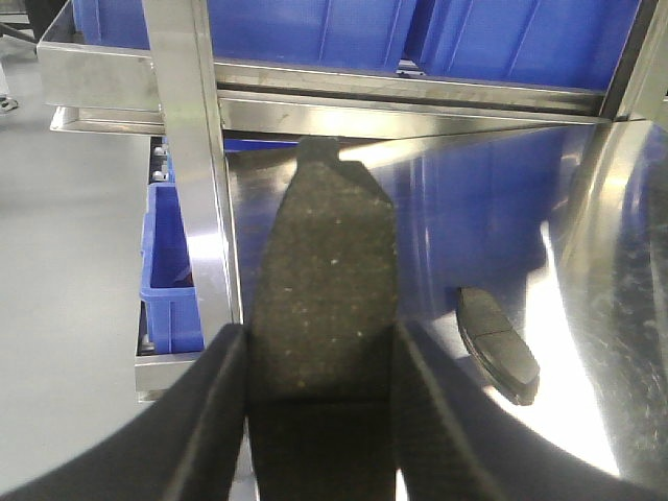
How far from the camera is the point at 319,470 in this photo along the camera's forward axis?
4.50 inches

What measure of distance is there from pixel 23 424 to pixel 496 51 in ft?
4.141

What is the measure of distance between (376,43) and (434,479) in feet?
2.423

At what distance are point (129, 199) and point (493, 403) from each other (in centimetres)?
198.4

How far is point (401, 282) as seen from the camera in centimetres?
46.2

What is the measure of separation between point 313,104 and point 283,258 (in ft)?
1.812

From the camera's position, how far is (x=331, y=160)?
120 mm

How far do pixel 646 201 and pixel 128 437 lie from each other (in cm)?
64.2

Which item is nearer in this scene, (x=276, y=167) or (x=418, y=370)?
(x=418, y=370)

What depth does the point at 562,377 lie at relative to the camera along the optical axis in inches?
15.06

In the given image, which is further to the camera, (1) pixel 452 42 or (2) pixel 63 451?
(2) pixel 63 451

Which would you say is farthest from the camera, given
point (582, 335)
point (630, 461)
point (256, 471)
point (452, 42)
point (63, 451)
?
point (63, 451)

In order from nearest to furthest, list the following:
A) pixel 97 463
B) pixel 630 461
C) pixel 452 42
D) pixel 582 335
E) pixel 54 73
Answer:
pixel 97 463, pixel 630 461, pixel 582 335, pixel 54 73, pixel 452 42

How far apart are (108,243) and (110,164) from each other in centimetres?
52.4

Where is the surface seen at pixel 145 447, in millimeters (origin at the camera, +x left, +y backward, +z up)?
(24, -70, -29)

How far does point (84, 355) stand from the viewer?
136.0 centimetres

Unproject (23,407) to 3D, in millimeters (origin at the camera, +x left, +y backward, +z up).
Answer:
(709, -1235, -424)

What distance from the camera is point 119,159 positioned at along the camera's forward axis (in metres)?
2.146

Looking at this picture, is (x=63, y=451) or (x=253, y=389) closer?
(x=253, y=389)

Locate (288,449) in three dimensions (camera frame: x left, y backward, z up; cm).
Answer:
(0.7, -11.3, -4.8)

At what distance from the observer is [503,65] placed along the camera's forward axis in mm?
766

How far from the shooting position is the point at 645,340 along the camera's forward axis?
1.353ft

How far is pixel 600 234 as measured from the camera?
52.6cm
